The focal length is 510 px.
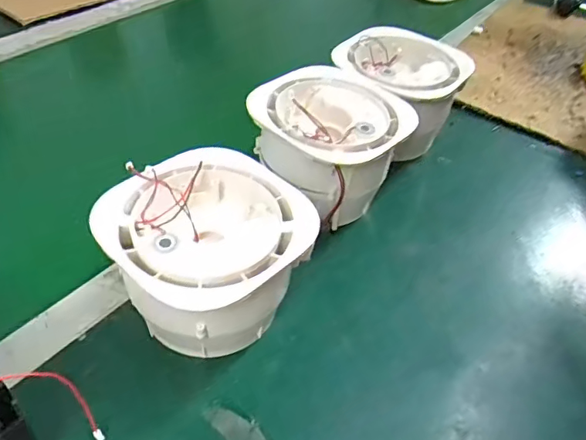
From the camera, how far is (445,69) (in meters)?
0.593

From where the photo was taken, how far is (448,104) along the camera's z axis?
1.905ft

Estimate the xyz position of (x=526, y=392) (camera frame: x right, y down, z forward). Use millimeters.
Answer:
(179, 131, 391)

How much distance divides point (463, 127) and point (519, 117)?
12.4 cm

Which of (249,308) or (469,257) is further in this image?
(469,257)

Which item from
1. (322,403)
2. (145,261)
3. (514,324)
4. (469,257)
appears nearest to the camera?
(145,261)

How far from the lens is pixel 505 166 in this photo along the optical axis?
0.604 m

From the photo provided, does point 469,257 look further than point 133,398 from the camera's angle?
Yes

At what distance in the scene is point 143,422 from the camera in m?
0.357

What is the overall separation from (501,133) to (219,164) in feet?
1.379

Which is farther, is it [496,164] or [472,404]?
[496,164]

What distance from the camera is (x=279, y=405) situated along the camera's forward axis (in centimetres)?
37.2

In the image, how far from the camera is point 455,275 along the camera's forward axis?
479 mm

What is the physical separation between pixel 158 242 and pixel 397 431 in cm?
21.4

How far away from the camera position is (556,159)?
23.99 inches

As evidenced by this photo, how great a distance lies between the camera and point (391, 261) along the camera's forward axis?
48.9 centimetres

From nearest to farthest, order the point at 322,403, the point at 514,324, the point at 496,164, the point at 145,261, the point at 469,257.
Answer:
the point at 145,261 < the point at 322,403 < the point at 514,324 < the point at 469,257 < the point at 496,164

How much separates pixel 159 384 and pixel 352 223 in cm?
24.7

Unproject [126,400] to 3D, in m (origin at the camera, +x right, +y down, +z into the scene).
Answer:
(-0.119, 0.129, 0.367)

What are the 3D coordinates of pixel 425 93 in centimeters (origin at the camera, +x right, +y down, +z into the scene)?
(14.1, -13.4, 54.6)

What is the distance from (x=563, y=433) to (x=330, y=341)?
0.182m

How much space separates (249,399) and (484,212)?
0.324 meters

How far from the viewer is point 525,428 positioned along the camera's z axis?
375 millimetres
